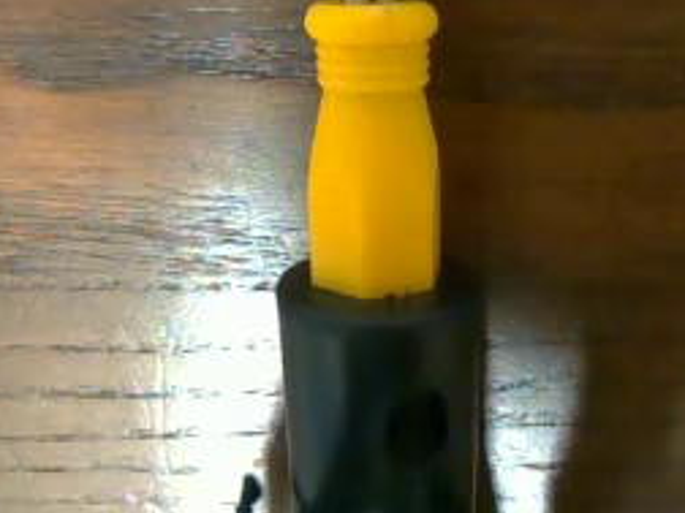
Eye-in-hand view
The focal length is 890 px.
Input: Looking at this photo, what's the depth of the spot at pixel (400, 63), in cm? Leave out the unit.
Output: 7.0
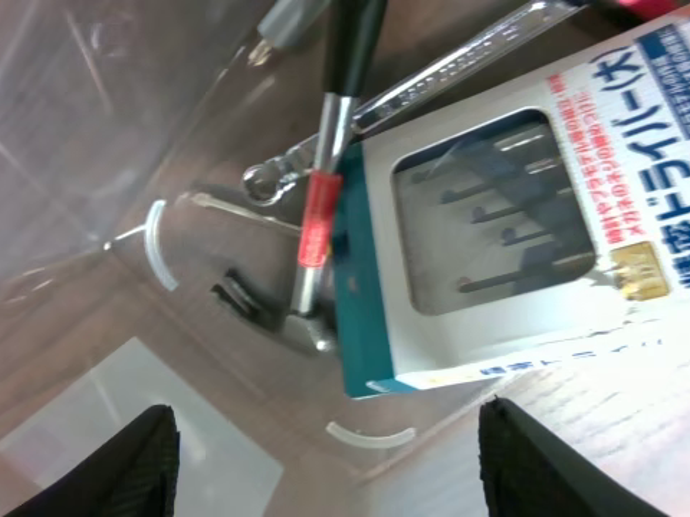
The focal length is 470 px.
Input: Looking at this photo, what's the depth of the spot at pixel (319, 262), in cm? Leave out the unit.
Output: 16.7
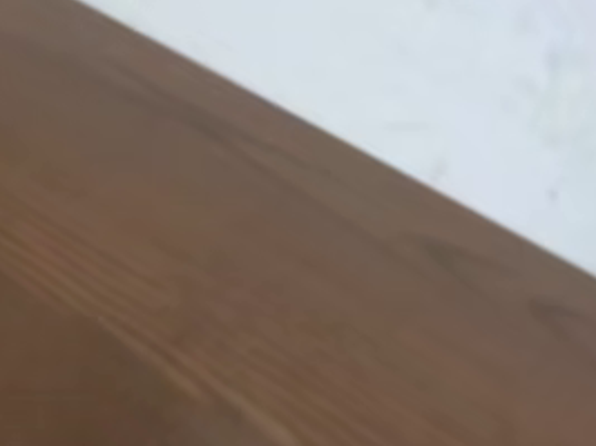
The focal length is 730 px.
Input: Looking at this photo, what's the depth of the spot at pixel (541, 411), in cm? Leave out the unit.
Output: 43.3
